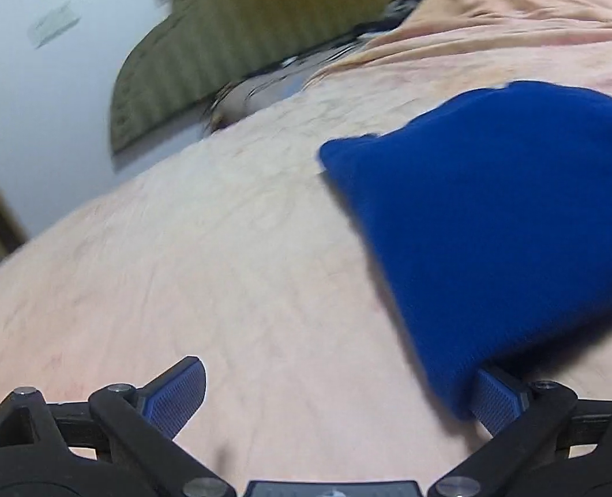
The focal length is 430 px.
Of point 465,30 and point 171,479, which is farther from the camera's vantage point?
point 465,30

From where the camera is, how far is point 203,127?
143.6 cm

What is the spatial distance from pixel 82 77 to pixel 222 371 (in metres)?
1.39

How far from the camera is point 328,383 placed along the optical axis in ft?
0.63

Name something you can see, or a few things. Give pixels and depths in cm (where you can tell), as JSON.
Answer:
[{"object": "pale pink bedspread", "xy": [222, 250], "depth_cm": 34.4}, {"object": "deep blue knitted garment", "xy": [528, 215]}]

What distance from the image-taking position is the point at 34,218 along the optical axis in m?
1.30

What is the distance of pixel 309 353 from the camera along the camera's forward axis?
0.21 m

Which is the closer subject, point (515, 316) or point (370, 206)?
point (515, 316)

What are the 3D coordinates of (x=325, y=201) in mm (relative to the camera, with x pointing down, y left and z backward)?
(-38, -15, -345)

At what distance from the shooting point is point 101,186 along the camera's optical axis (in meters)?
1.37

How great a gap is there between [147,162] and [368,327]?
54.40 inches

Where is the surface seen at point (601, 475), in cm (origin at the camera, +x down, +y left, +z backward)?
(3.7, -4.8, -5.1)

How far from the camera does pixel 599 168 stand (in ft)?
0.57

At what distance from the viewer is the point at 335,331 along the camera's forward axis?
21.8 cm

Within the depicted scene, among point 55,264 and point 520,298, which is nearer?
point 520,298

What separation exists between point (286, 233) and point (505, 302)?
0.20 m

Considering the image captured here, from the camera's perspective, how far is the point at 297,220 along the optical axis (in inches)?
13.18

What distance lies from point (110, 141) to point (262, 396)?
137.8 centimetres
